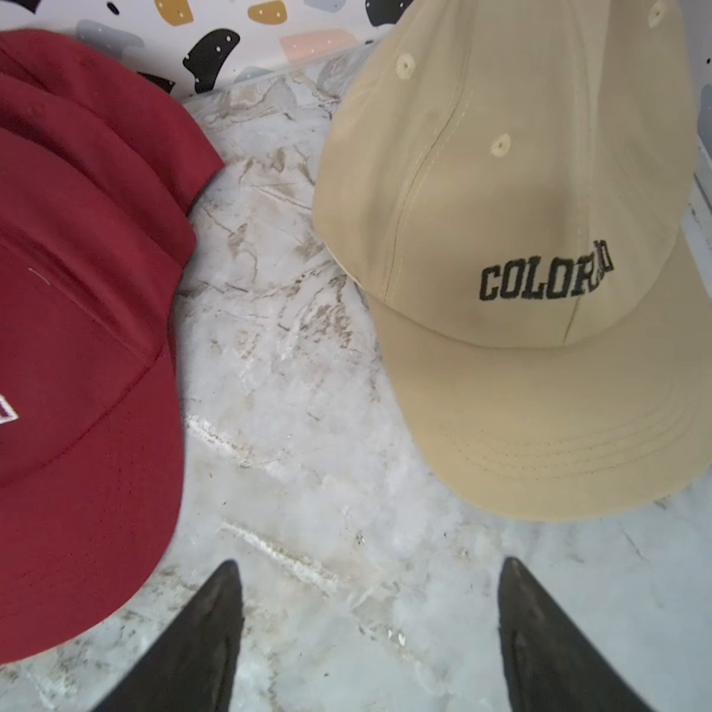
lateral correction for the tan cap seen at (507, 164): 57 mm to the right
tool-frame up/down offset to the tan cap seen at (507, 164): 79 mm up
the tan cap seen at (507, 164) approach depth from the jaw tips: 124 mm
